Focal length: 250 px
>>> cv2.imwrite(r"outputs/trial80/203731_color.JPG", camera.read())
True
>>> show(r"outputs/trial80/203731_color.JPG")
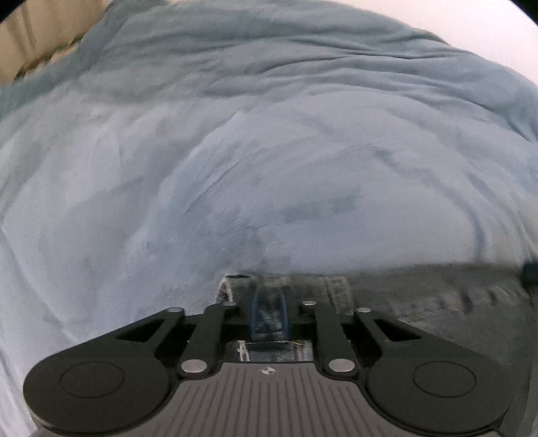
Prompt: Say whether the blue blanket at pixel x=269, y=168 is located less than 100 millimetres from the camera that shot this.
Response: nope

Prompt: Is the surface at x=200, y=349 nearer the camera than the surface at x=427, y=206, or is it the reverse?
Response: the surface at x=200, y=349

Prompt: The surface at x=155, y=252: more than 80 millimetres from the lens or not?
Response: yep

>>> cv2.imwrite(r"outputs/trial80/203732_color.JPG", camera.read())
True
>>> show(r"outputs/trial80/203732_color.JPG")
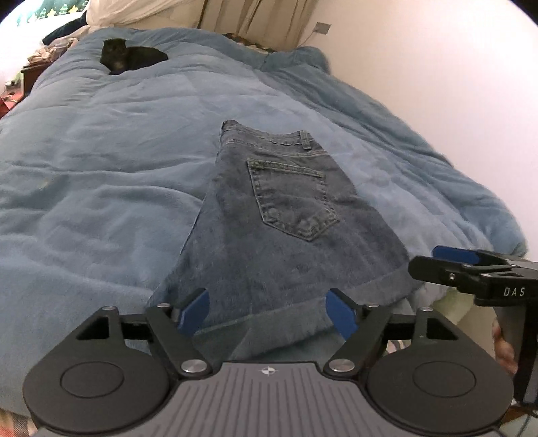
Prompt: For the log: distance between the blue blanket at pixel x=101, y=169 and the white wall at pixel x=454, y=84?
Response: 1266 millimetres

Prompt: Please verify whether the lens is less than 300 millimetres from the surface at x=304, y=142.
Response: nope

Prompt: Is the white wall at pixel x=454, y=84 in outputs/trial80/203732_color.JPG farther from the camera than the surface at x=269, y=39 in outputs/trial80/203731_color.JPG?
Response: yep

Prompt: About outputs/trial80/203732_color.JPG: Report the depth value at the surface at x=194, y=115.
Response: 463 millimetres

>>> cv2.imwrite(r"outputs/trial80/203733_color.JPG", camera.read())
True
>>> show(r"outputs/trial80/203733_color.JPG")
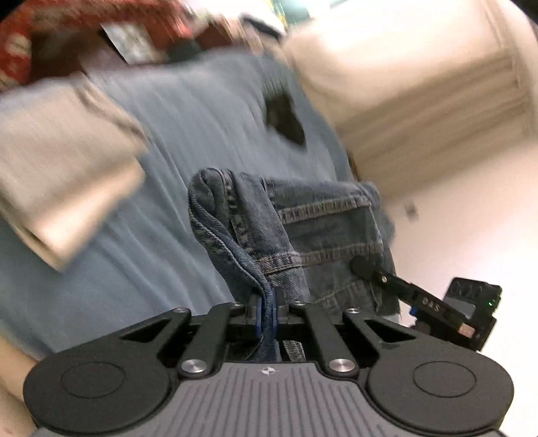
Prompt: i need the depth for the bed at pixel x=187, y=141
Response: 496 millimetres

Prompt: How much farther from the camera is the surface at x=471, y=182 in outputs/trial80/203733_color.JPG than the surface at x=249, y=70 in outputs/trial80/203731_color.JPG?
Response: 1151 millimetres

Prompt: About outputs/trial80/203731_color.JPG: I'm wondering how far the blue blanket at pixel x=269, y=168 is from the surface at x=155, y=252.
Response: 119 millimetres

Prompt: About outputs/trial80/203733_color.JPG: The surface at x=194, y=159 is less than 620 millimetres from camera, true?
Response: yep

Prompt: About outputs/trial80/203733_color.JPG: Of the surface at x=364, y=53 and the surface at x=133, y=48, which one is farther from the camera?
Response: the surface at x=364, y=53

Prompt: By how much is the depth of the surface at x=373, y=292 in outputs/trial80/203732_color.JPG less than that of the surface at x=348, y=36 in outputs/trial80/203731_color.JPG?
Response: 165 millimetres

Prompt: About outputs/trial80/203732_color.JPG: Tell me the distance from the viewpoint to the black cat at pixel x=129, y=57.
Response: 792 millimetres

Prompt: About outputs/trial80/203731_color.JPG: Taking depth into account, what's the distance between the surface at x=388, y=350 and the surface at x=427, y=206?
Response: 191 millimetres

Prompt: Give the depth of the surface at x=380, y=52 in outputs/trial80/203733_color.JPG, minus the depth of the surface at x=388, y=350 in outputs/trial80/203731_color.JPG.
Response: 1371 millimetres

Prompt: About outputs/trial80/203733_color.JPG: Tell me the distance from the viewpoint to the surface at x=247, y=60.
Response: 1128 millimetres

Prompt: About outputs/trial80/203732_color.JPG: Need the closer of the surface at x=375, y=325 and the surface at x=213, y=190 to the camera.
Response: the surface at x=375, y=325

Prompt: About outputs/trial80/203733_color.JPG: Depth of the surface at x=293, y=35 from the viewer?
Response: 1532 millimetres

